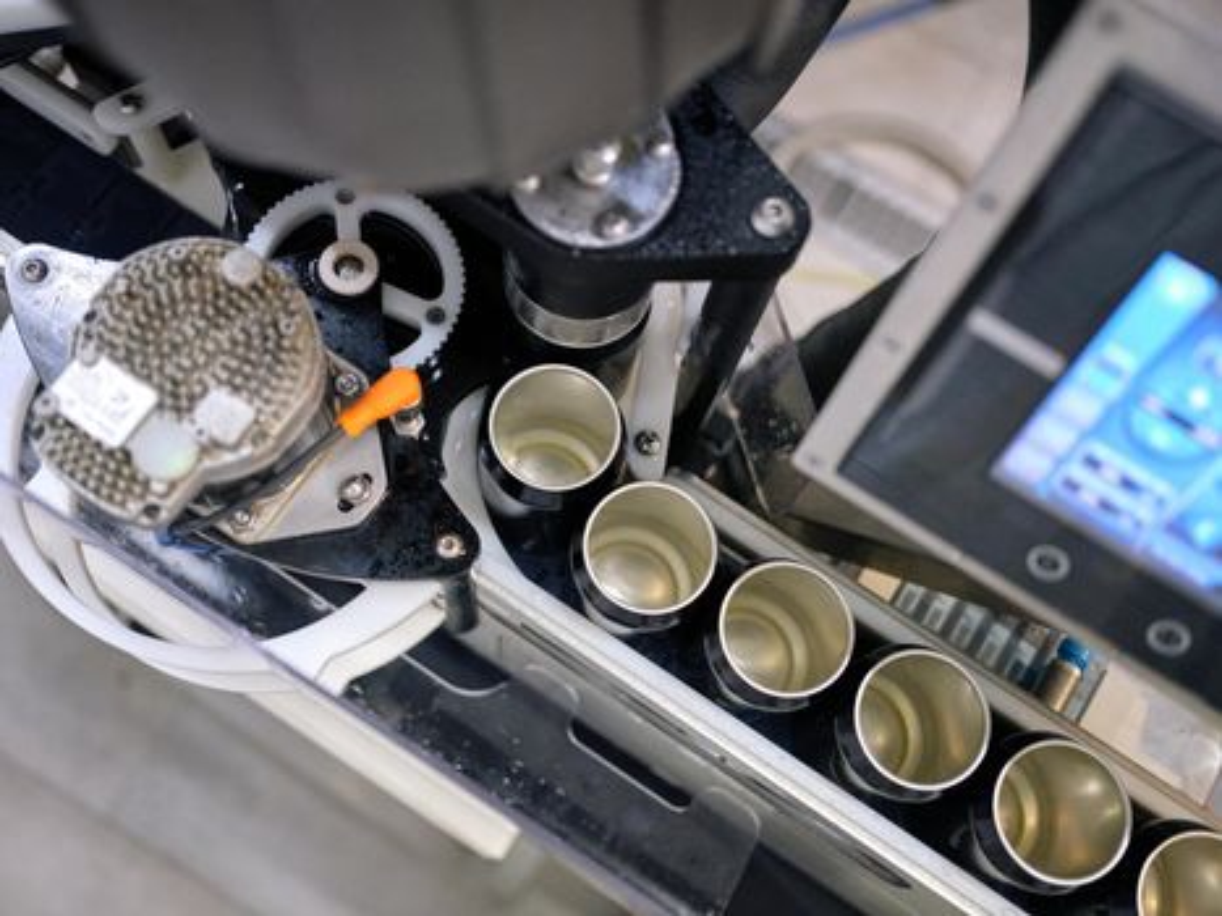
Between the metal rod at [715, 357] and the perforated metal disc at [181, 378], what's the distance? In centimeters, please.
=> around 25.7 centimetres
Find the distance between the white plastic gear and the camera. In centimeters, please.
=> around 92.3 centimetres
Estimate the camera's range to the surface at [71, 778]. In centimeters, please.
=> around 109.2 centimetres
